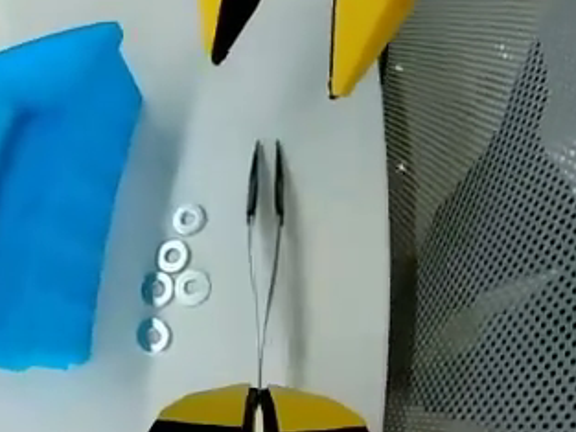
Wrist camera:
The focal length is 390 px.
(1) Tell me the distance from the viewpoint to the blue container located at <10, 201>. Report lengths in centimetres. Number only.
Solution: 19.0
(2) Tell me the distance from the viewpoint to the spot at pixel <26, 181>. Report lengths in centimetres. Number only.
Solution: 19.4
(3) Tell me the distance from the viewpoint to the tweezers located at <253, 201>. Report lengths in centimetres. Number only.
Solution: 18.0
